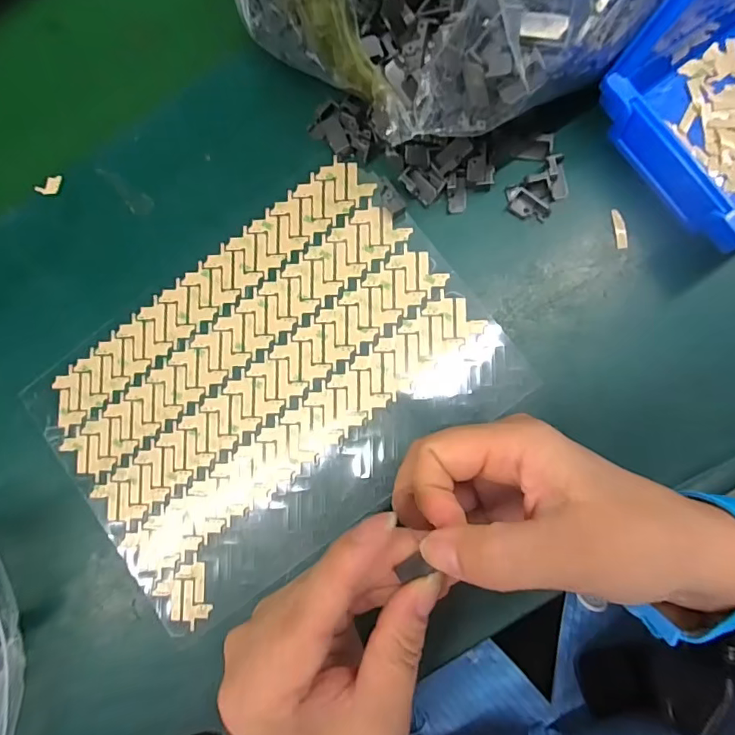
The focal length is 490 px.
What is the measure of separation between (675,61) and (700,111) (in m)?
0.030

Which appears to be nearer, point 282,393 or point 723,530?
point 723,530

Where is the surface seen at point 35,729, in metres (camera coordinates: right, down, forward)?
(-0.190, 0.207, 0.279)

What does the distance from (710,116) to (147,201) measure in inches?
12.49

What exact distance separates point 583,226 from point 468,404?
0.115 m

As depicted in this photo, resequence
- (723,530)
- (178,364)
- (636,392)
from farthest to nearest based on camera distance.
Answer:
(178,364) > (636,392) > (723,530)

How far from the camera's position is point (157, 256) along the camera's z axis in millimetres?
287

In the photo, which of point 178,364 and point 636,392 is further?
point 178,364

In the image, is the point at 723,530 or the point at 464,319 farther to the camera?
the point at 464,319

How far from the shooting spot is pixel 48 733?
0.923 feet

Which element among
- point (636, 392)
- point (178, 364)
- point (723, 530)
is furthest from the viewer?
point (178, 364)

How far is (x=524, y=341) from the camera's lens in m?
0.263

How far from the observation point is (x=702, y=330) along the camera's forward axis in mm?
257

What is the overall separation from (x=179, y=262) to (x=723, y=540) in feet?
0.940

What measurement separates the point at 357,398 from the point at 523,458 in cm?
11.5

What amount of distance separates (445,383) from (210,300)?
0.144 metres

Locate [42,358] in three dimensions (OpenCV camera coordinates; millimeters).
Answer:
(-194, -5, 291)

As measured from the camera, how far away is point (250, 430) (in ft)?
0.903

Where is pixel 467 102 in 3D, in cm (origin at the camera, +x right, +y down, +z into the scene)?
(4.4, -11.8, 21.6)

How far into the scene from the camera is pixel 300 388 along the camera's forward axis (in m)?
0.275

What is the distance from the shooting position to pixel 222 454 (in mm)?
276

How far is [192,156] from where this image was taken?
0.967 ft

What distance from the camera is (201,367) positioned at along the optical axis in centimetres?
28.0
